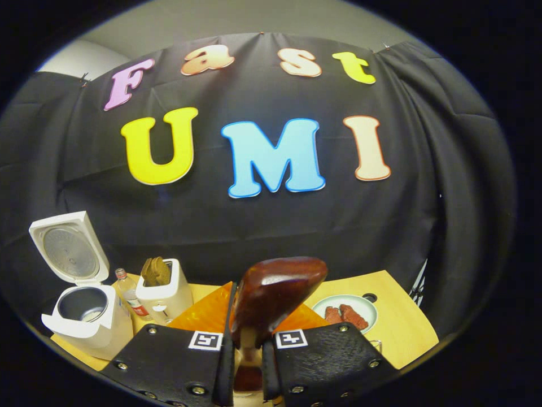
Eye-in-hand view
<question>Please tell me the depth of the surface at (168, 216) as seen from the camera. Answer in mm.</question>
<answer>611</answer>
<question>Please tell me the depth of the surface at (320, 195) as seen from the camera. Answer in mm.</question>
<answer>652</answer>
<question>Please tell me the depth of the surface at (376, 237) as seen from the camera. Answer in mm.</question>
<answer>691</answer>
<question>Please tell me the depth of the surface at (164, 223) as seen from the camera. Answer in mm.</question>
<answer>613</answer>
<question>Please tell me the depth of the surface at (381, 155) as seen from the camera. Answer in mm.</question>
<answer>641</answer>
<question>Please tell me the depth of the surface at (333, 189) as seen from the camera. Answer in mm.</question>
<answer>652</answer>
